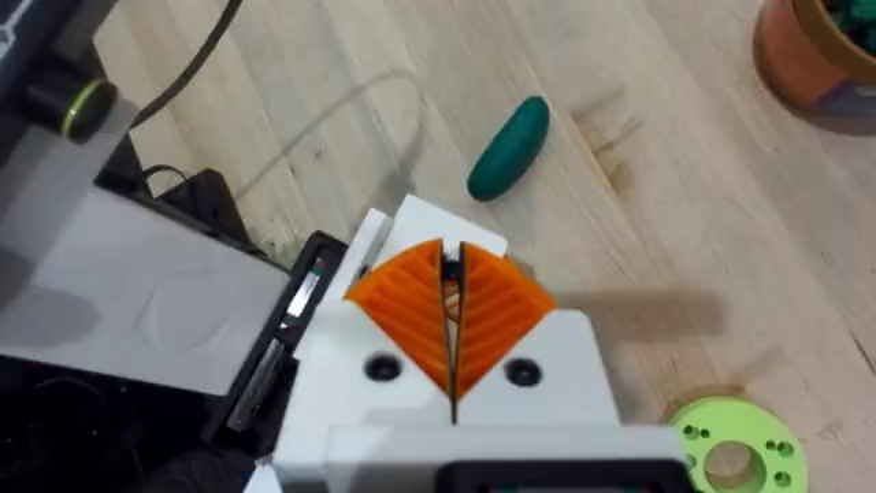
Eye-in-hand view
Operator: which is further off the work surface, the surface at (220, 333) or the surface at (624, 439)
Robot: The surface at (624, 439) is higher.
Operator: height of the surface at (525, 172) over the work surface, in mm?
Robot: Its height is 0 mm.
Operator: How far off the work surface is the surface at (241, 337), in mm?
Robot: Its height is 210 mm.
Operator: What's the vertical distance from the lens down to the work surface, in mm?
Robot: The camera is at 396 mm.
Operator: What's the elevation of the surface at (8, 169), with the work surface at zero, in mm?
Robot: Its height is 286 mm.
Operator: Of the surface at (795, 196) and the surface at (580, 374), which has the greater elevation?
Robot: It's the surface at (580, 374).
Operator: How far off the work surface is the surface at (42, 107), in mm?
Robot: Its height is 292 mm.
